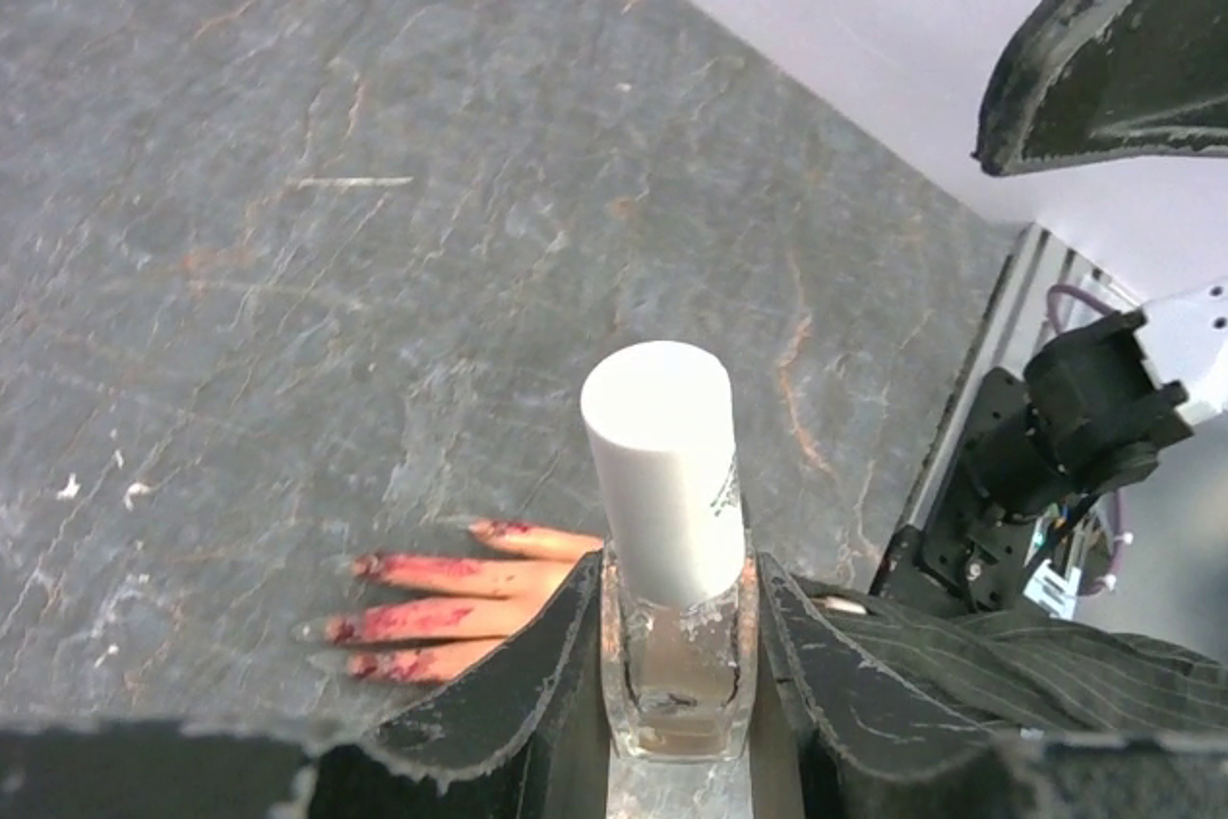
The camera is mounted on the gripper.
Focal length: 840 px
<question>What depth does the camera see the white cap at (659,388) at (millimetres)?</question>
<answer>Around 85 mm.</answer>
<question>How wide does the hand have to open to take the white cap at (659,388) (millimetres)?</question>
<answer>15 mm, roughly.</answer>
